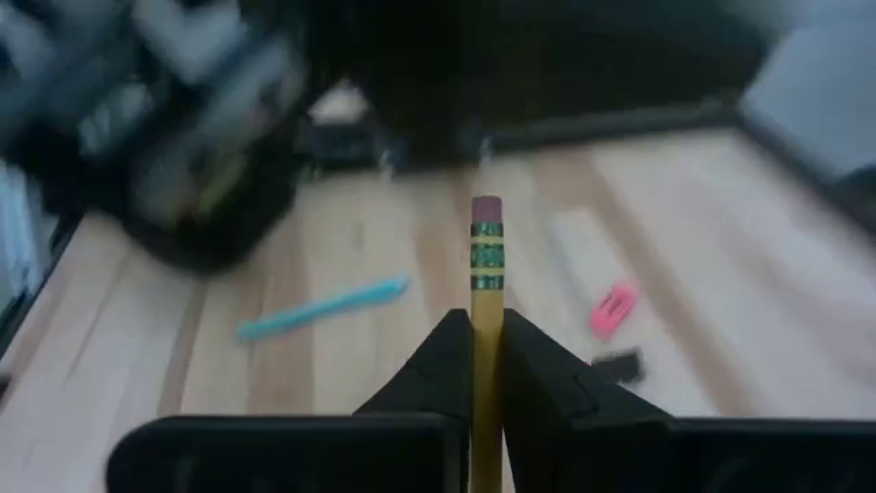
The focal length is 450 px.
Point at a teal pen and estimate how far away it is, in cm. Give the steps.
Location: (388, 289)
Edges: (236, 334), (407, 284)
Apparent size = √((407 - 236)² + (334 - 284)²) = 178 px
Physical size ≈ 13.7 cm
Distance from the camera = focal length · physical size / apparent size = 450 · 13.7 / 178 = 34.6 cm
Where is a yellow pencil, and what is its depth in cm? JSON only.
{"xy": [487, 247], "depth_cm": 10.2}
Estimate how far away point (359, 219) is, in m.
0.43
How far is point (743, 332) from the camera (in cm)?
33.3
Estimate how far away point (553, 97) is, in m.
0.09
